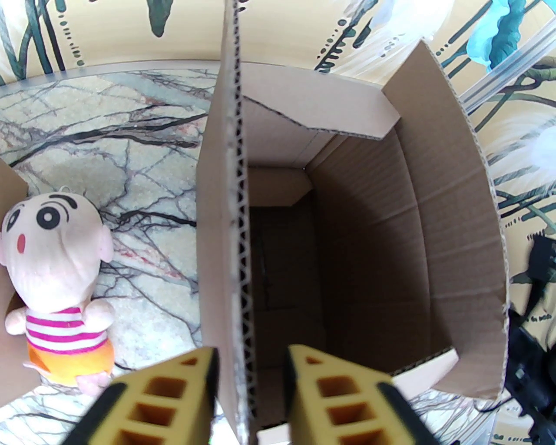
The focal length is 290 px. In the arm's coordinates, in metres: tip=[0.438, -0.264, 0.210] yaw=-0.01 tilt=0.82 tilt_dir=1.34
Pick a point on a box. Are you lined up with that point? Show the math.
Box: at (350, 232)
Going straight down, the gripper lands at: (192, 321)
Error right in the image: about 0.139 m
Error up in the image: about 0.079 m
Image right, in the arm's axes = (cos(yaw), sin(yaw)) = (cos(-0.01), sin(-0.01)) = (1.000, -0.010)
Image up, in the arm's axes = (-sin(yaw), cos(yaw)) = (0.010, 1.000)
Move = error right * image right + error up * image up = 0.139 * (1.000, -0.010) + 0.079 * (0.010, 1.000) = (0.140, 0.078) m
Goal = tip + move = (0.438, -0.264) + (0.140, 0.078) = (0.578, -0.186) m
Distance to move = sqrt(0.140^2 + 0.078^2) = 0.160 m
Lined up (within 0.02 m)? 0.160 >= 0.02, so no
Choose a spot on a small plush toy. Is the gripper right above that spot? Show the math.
Small plush toy: at (54, 240)
Going straight down, the gripper lands at: (192, 321)
Error right in the image: about -0.116 m
Error up in the image: about 0.054 m
Image right, in the arm's axes = (cos(yaw), sin(yaw)) = (cos(-0.01), sin(-0.01)) = (1.000, -0.010)
Image up, in the arm's axes = (-sin(yaw), cos(yaw)) = (0.010, 1.000)
Move = error right * image right + error up * image up = -0.116 * (1.000, -0.010) + 0.054 * (0.010, 1.000) = (-0.115, 0.055) m
Goal = tip + move = (0.438, -0.264) + (-0.115, 0.055) = (0.323, -0.209) m
Distance to move = sqrt((-0.115)^2 + 0.055^2) = 0.127 m
Lined up (within 0.02 m)? 0.127 >= 0.02, so no
